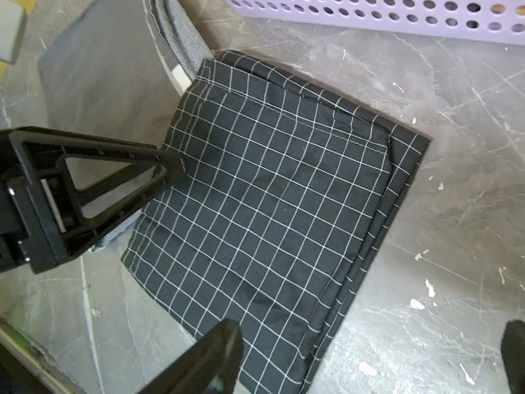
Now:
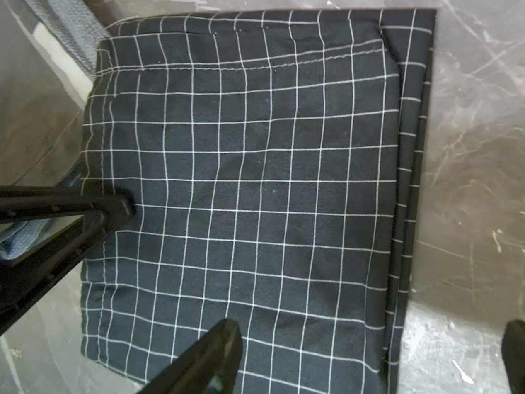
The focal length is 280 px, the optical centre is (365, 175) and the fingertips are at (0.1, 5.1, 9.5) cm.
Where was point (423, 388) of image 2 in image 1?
[434, 384]
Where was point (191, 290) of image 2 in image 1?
[207, 250]
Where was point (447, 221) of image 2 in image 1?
[466, 255]
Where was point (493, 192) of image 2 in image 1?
[502, 238]
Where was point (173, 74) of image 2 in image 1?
[249, 103]
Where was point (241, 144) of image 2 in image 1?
[276, 168]
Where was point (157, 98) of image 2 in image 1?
[232, 114]
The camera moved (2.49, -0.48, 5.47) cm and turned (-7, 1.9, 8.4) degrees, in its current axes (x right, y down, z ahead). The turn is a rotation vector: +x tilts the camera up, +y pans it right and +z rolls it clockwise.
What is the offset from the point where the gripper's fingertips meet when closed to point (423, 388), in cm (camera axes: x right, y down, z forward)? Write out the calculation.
Match in image 1: (434, 384)
Lens distortion: small
With the camera's turn undone = (434, 384) rotated by (7, -1.9, -8.4) degrees = (444, 323)
Shift in y = 323 - 388 = -65 px
Pixels from centre = 323 - 175 = 148 px
Depth = (focal length * move down - pixels from centre * move ahead) / shift = (280 * (-0.48) - 148 * 5.47) / (-65) = (-134.4 - 809.56) / (-65) = -943.96 / (-65) = 14.5 cm
Right of the camera: about 3.0 cm
Down from the camera: about 10.3 cm
From the fingertips = (right, down, depth) - fingertips = (3.0, 10.3, 14.5) - (0.1, 5.1, 9.5) = (2.9, 5.2, 5.0) cm
Between the fingers? no
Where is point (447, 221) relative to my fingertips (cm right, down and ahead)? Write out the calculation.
Match in image 1: (466, 255)
Lens distortion: small, but non-square pixels can throw off triangulation
Depth: about 14.1 cm
Right of the camera = (x - centre x) * depth / focal length = (447 - 365) * 14.1 / 280 = 4.1 cm
Down from the camera = (y - centre y) * depth / focal length = (221 - 175) * 14.1 / 280 = 2.3 cm
From the fingertips = (right, down, depth) - fingertips = (4.1, 2.3, 14.1) - (0.1, 5.1, 9.5) = (4.0, -2.8, 4.6) cm
Between the fingers? no
